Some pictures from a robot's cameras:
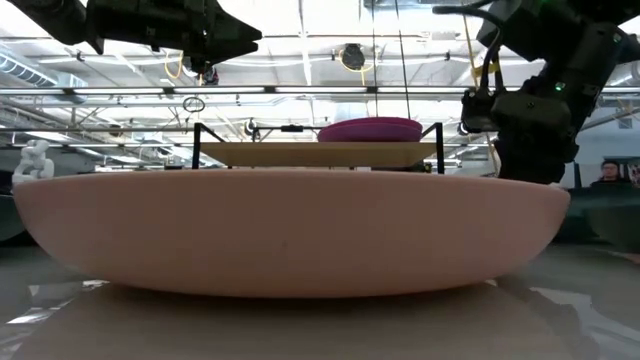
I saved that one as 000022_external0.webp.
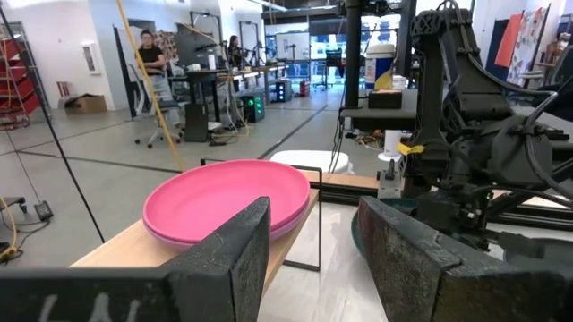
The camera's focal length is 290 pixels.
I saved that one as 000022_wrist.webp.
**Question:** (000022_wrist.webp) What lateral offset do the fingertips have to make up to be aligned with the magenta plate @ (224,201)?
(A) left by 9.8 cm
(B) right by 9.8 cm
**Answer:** A

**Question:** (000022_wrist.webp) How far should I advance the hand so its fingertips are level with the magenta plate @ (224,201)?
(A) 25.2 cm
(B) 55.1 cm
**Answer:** A

